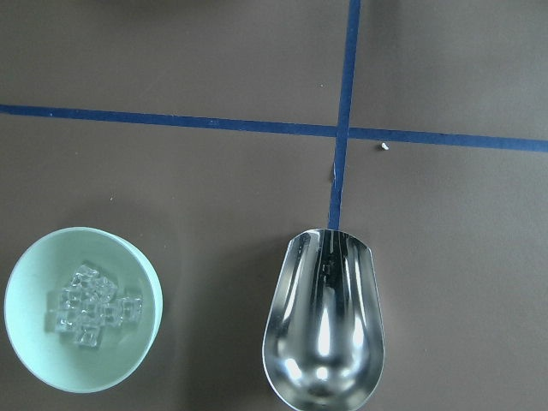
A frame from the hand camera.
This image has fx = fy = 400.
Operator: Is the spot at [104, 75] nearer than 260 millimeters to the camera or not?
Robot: No.
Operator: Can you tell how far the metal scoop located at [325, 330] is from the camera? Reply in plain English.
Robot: The camera is 331 millimeters from the metal scoop located at [325, 330].
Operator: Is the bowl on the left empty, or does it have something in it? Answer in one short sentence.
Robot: The bowl has several clear, cube-like pieces in it.
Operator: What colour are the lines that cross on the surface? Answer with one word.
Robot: Blue
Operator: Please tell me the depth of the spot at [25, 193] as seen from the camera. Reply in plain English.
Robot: 394 millimeters, roughly.
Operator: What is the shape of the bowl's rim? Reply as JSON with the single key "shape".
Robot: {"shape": "round"}
